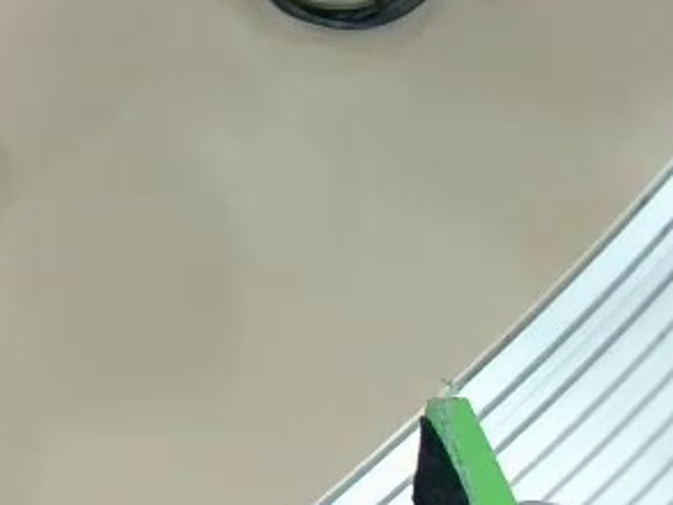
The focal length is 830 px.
Depth reading at point column 37, row 366 in cm?

~45.8 centimetres.

Which one is more distant from the lens: point column 8, row 402 or point column 630, row 370?

Point column 630, row 370.

Point column 621, row 210 — depth in cm?

~47.9 centimetres.

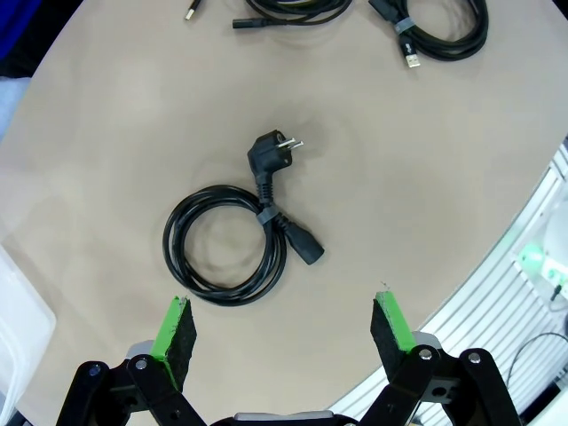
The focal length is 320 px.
Depth reading at point column 43, row 113 in cm?

~32.4 centimetres.

Which one is more distant from the lens: point column 429, row 162 or point column 66, row 362?

Point column 66, row 362.

Point column 310, row 259 — depth in cm?

~32.0 centimetres.

